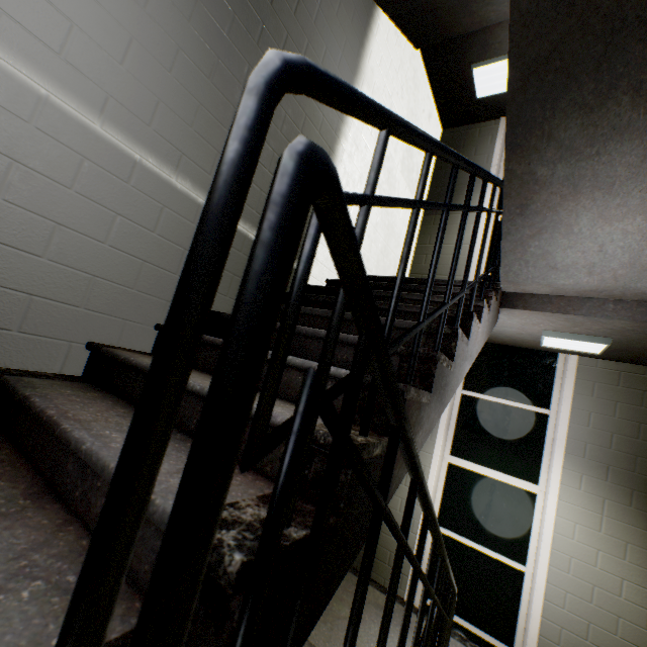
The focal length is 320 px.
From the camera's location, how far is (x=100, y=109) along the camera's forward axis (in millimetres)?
1518

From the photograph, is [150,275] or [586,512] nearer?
[150,275]

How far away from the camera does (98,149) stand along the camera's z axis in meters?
1.53

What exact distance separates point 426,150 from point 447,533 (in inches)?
181

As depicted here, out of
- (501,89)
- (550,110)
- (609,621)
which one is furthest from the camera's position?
(501,89)

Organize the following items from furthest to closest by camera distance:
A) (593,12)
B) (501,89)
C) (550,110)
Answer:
(501,89) > (550,110) > (593,12)

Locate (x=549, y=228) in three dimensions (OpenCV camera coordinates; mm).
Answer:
(1513, -633, 2166)

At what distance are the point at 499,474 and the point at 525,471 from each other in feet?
0.92

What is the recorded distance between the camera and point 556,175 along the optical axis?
76.3 inches

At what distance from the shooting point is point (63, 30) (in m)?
1.37

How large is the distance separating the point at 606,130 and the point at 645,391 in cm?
305

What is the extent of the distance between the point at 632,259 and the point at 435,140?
1907 mm

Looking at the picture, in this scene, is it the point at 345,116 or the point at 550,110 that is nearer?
the point at 550,110

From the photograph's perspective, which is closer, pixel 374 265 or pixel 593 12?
pixel 593 12

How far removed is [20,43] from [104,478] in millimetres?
1693

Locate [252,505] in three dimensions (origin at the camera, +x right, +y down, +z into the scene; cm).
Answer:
(-16, 40, 71)

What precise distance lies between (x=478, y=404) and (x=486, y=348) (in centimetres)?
77

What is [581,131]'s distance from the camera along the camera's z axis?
5.74 ft

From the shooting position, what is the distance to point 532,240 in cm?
227

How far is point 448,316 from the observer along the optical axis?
1.95 metres

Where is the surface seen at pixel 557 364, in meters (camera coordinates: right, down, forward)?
(2.86, 0.50, 3.95)

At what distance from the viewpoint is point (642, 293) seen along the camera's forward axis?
224cm

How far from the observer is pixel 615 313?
2.41m
